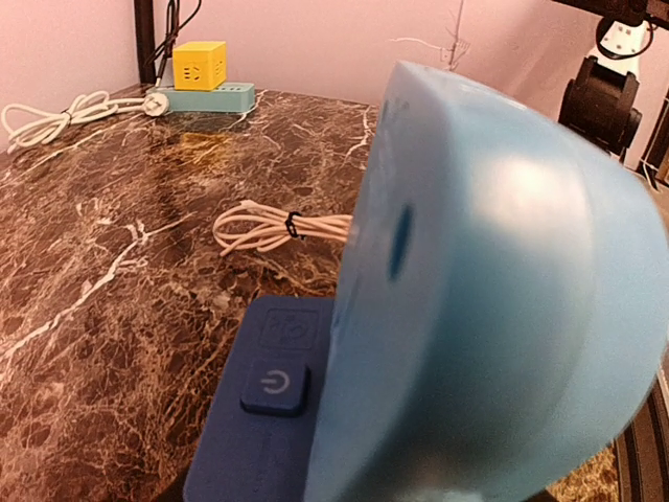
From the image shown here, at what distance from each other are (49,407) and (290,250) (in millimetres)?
180

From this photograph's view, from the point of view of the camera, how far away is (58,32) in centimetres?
40.6

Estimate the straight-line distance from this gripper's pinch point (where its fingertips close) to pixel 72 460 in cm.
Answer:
12.9

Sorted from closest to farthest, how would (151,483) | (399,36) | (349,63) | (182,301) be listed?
1. (151,483)
2. (182,301)
3. (399,36)
4. (349,63)

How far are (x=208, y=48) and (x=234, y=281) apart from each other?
1.156 feet

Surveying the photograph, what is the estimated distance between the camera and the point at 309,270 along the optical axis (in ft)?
0.754

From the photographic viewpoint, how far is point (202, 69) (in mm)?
411

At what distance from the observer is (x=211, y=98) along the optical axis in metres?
0.439

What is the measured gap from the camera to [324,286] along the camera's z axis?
220 mm

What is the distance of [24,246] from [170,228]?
5.27 inches

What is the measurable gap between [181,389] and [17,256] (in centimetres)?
19.3

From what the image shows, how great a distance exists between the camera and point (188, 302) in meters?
0.200

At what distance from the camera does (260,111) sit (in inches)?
18.05

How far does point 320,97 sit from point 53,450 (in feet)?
1.771

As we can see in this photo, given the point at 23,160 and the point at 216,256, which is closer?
the point at 216,256

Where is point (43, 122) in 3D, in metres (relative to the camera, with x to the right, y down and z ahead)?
(-0.371, -0.170, 0.347)

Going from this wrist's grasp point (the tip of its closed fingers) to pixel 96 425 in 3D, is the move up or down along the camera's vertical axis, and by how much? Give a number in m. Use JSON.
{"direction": "down", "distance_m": 0.029}

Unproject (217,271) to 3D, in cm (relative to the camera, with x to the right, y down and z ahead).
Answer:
(-6.9, 1.2, 22.2)

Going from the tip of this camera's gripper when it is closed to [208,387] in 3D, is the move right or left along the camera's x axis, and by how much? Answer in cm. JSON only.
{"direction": "left", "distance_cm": 6.0}

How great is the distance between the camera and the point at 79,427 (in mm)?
131

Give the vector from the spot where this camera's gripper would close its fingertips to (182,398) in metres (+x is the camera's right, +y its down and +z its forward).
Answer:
(-0.072, 0.016, 0.061)

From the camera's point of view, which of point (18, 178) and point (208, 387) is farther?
point (18, 178)

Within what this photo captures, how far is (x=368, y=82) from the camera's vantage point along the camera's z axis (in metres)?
0.566

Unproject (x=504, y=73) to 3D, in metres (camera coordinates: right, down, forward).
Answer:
(0.291, -0.291, 0.486)

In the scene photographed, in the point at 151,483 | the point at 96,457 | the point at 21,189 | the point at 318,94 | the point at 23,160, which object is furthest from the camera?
the point at 318,94

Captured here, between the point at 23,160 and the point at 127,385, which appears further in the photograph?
the point at 23,160
